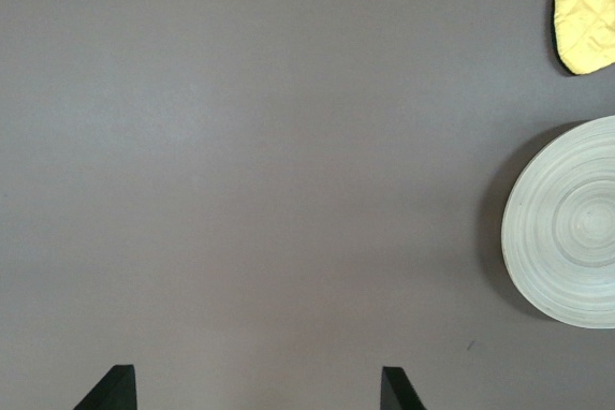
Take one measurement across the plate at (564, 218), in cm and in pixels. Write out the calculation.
True size ~ 27.0 cm
Edge pixels: (562, 134), (562, 321)
Size in pixels = 321 - 134 = 187 px
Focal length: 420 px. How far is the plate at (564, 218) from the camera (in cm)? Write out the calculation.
Distance = focal length * true size / size in pixels = 420 * 27.0 / 187 = 60.6 cm
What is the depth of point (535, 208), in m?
0.581
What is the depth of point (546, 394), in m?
0.666
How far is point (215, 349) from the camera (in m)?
0.663
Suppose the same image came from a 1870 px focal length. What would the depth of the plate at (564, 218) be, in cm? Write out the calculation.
Distance = focal length * true size / size in pixels = 1870 * 27.0 / 187 = 270.0 cm
